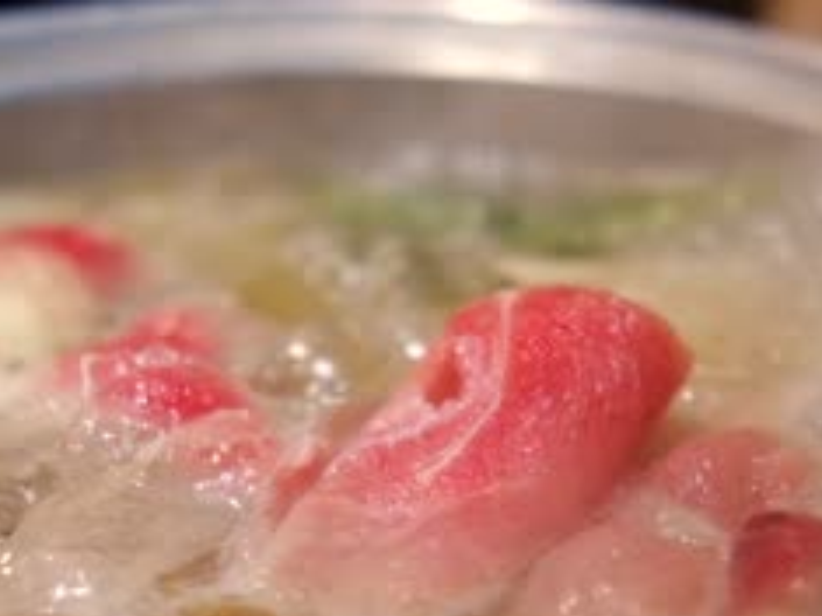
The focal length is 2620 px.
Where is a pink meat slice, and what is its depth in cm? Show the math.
Location: (477, 456)
Endpoints: (288, 603), (655, 316)
Size in the image = √((655 - 288)² + (603 - 316)²) = 466 px
Physical size ≈ 7.0 cm
Distance from the camera = focal length · physical size / size in the image = 2620 · 7.0 / 466 = 39.4 cm
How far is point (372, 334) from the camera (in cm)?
47.6
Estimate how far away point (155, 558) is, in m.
0.39
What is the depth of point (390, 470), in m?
0.39
